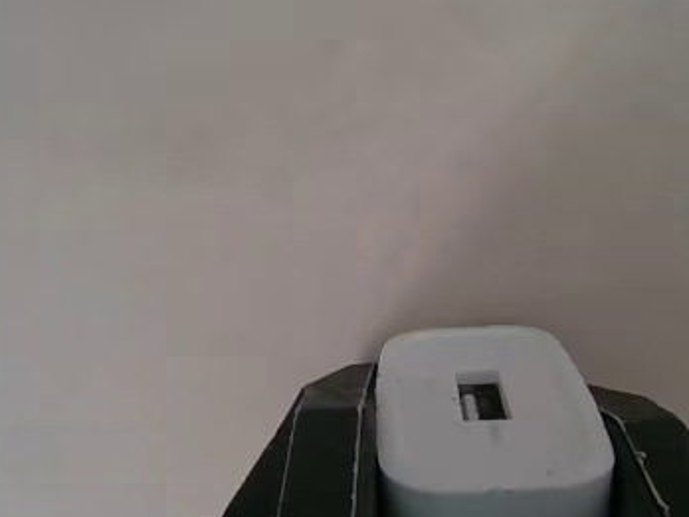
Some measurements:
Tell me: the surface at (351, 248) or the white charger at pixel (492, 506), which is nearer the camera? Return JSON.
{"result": "white charger at pixel (492, 506)"}

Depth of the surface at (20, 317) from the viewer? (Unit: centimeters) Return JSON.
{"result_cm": 9.8}

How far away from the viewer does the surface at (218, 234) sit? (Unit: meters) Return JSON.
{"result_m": 0.093}

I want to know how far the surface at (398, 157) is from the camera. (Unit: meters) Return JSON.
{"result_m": 0.089}

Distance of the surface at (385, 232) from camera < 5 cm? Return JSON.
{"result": false}

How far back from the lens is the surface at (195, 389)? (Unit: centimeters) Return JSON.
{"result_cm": 9.9}

